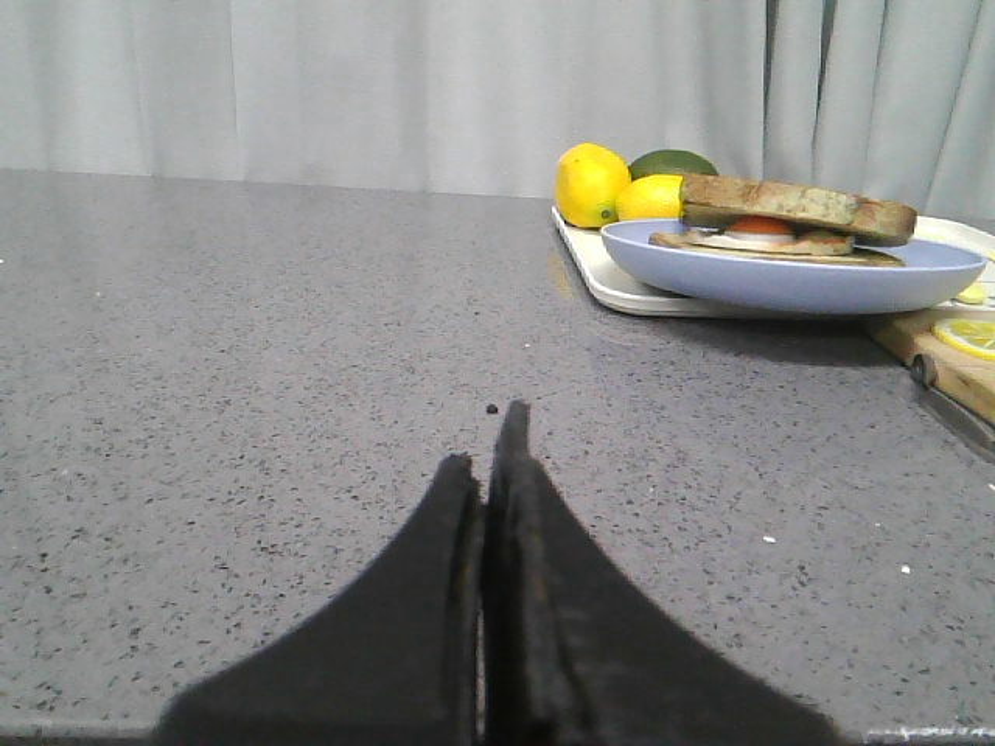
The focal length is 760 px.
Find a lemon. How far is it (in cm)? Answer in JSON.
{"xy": [593, 171], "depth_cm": 62.6}
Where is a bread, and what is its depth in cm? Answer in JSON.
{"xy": [717, 201], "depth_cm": 46.2}
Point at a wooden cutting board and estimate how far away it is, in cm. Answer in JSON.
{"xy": [966, 376], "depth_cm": 37.0}
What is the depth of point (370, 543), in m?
0.253
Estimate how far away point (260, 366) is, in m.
0.375
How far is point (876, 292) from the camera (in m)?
0.387
